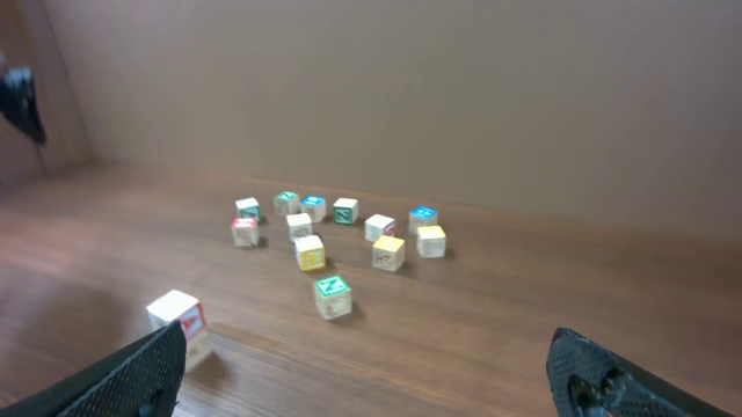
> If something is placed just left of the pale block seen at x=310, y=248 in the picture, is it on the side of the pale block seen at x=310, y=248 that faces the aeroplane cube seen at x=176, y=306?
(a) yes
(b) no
(a) yes
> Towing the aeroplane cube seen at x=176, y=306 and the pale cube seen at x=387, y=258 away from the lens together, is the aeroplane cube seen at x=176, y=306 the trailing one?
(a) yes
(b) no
(a) yes
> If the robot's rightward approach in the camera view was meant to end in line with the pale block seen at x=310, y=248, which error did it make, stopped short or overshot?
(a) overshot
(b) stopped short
(a) overshot
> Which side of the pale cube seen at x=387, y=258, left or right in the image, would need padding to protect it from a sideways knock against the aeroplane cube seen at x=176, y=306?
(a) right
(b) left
(b) left
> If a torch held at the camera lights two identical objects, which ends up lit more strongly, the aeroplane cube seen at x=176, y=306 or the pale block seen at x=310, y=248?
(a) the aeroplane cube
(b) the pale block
(a) the aeroplane cube
